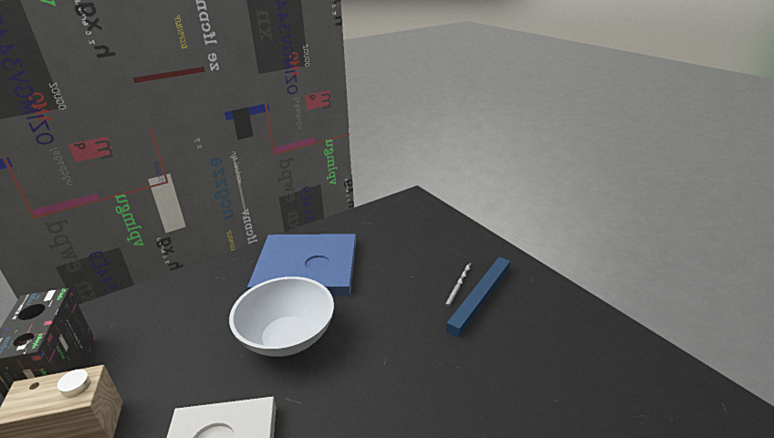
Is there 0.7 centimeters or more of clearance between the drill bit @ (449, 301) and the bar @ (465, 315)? yes
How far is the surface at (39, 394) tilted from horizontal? 0 degrees
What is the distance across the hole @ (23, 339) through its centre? 1.5 centimeters
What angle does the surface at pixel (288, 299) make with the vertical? 39 degrees
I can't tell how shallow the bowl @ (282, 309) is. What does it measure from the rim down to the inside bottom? 3.3 centimeters
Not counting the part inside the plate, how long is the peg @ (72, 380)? 0.8 centimeters
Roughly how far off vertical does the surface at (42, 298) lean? 89 degrees
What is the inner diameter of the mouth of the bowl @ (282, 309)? 9.3 centimeters
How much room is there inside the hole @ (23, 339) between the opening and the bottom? 0.7 centimeters
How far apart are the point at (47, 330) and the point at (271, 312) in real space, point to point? 19.2 centimeters
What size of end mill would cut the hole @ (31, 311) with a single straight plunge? 2.1 centimeters
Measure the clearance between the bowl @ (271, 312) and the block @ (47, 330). 14.3 centimeters
